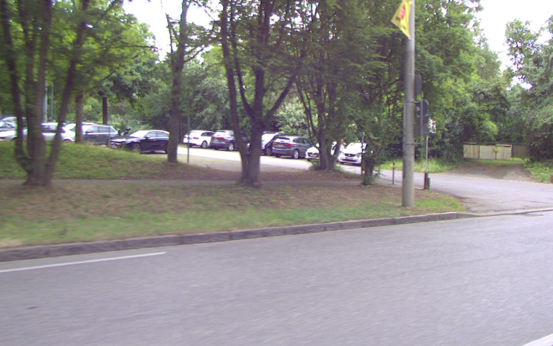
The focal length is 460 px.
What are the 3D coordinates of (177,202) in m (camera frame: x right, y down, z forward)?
(-2.31, 0.66, 10.71)

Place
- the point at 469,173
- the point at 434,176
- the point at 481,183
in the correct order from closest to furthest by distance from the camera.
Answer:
1. the point at 481,183
2. the point at 434,176
3. the point at 469,173

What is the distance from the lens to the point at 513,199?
15.0 metres

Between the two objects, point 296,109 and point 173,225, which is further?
point 296,109

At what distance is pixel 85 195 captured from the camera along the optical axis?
10.2 metres

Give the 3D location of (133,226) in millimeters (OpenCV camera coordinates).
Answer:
(-2540, 908, 8124)

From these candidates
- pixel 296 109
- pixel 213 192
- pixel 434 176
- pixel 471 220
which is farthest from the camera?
pixel 296 109

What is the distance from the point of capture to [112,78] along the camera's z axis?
4936 cm

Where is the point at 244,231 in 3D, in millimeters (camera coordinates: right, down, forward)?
(-580, 1007, 8361)

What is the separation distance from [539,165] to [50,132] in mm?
25992

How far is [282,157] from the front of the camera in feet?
102

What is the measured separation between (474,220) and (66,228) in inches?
332

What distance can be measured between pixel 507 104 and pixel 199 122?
26.8 m

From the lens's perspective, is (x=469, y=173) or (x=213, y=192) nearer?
(x=213, y=192)

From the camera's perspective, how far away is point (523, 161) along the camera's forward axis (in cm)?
2800

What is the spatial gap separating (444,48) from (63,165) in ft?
45.4

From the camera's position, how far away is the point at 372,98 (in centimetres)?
1722

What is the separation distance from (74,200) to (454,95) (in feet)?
86.7

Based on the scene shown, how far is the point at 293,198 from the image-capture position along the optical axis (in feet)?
40.4

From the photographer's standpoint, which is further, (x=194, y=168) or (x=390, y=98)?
(x=194, y=168)

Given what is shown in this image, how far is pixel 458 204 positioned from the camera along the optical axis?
13067mm

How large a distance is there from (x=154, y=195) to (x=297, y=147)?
23.0 m

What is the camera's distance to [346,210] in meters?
10.6
